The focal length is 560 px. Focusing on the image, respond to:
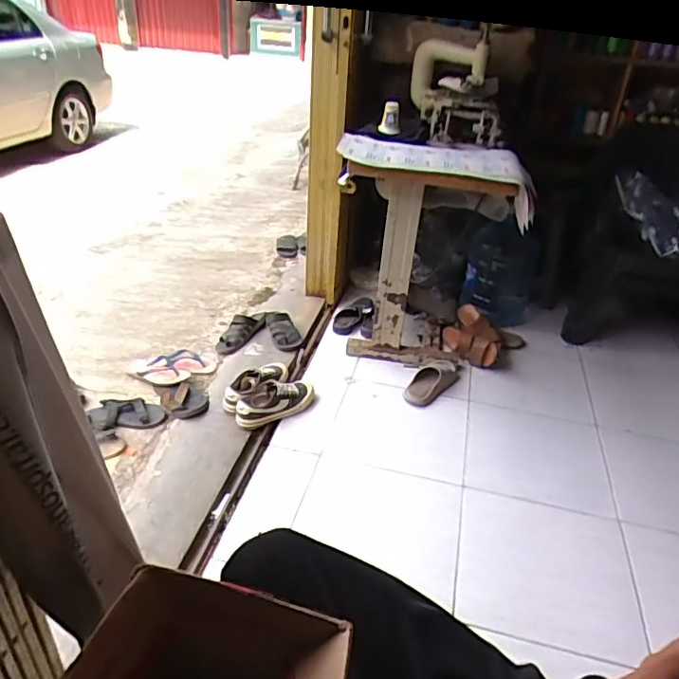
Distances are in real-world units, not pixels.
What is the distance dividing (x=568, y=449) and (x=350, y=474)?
64.0 cm

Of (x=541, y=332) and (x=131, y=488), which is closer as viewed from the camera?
(x=131, y=488)

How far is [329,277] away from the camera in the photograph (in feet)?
7.013

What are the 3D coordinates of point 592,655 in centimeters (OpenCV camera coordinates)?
(49.1, 61.4, 108.1)

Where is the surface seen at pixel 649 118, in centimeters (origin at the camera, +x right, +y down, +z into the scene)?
(119.6, -85.5, 215.1)

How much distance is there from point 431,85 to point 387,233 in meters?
0.527

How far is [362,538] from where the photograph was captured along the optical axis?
1.327 metres

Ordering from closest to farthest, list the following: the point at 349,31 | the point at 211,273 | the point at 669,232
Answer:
the point at 349,31 < the point at 669,232 < the point at 211,273

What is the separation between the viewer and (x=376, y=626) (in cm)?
52.7

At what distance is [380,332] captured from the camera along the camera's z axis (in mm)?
1857

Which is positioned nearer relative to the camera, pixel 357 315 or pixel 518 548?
pixel 518 548

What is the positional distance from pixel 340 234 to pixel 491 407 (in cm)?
82.4

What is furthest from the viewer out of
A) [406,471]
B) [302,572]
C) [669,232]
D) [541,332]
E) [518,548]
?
[541,332]

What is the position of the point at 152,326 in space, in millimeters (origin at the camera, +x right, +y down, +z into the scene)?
(-705, -48, 2097)

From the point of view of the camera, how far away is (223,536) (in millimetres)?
1290

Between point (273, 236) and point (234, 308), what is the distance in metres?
0.789

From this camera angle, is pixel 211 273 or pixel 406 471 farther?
pixel 211 273

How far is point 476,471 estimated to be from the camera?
4.988 feet

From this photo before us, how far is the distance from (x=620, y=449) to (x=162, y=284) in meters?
1.864

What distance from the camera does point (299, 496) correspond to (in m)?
1.417

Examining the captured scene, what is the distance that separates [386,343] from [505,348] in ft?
1.533

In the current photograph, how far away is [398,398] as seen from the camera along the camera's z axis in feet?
5.780

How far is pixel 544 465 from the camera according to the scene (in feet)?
5.086
